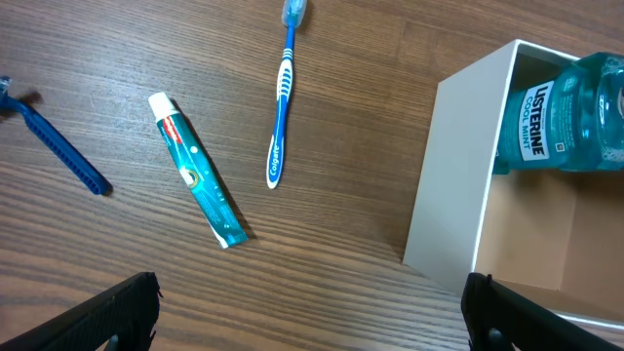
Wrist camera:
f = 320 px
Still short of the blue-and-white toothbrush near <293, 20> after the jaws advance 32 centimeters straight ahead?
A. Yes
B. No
B
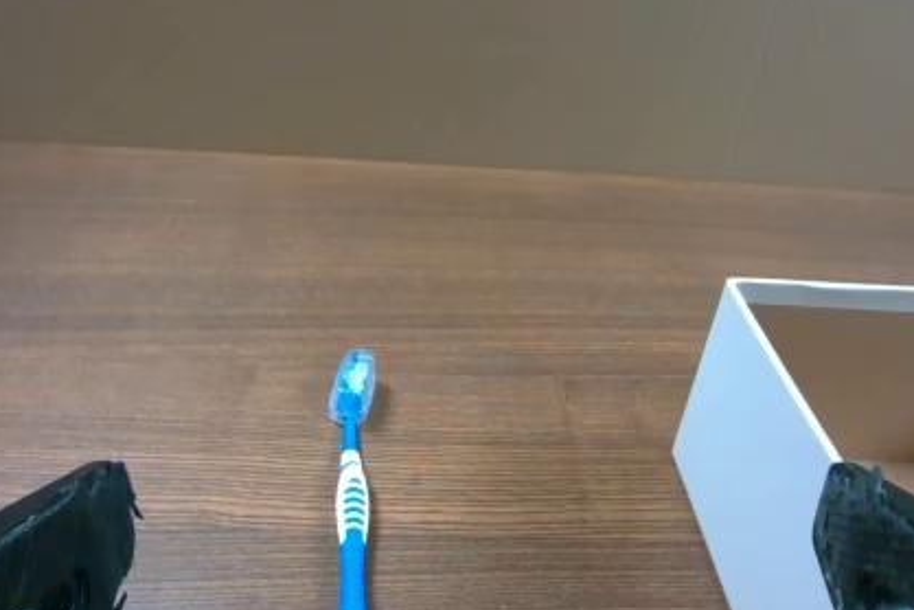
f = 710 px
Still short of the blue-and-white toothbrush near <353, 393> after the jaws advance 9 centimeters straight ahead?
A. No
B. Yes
B
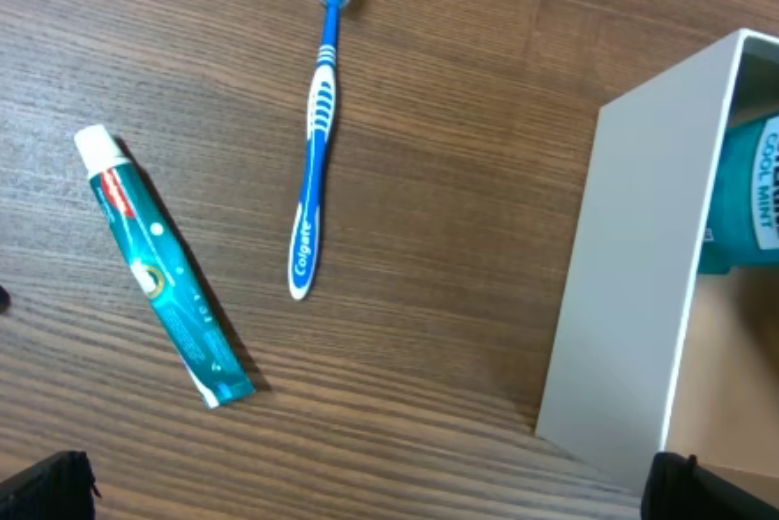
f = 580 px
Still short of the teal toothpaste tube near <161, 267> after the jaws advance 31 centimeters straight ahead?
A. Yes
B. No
B
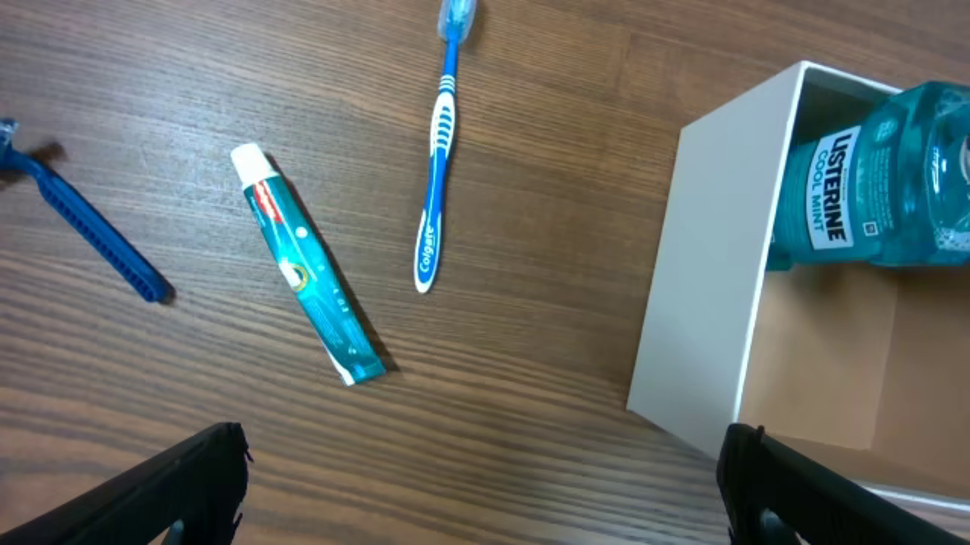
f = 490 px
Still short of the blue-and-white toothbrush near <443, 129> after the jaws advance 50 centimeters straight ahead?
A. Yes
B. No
B
